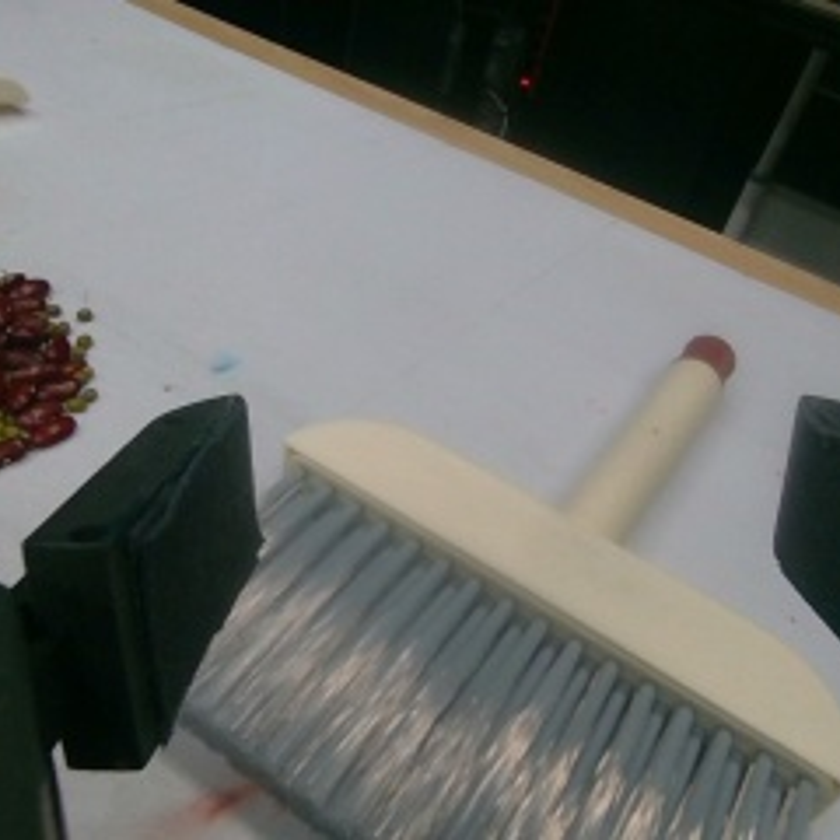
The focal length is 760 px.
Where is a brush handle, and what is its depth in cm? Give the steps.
Location: (631, 470)
Edge pixels: (631, 419), (679, 454)
Apparent span = √((679 − 631)² + (454 − 419)²) = 59 px
True span ≈ 2.1 cm
Depth = focal length × true span / apparent span = 760 × 2.1 / 59 = 27.1 cm
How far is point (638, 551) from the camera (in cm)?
24.2
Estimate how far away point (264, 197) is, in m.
0.372
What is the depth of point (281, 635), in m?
0.174
